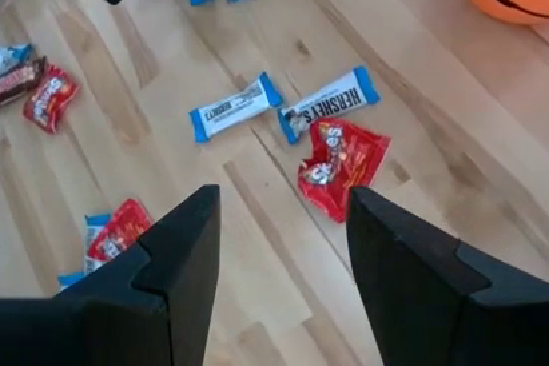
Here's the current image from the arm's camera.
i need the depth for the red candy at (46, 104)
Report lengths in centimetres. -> 49.9 centimetres
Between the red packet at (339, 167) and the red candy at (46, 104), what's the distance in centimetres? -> 34.6 centimetres
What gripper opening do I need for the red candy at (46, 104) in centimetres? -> 3.7 centimetres
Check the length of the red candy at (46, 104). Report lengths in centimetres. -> 6.9 centimetres
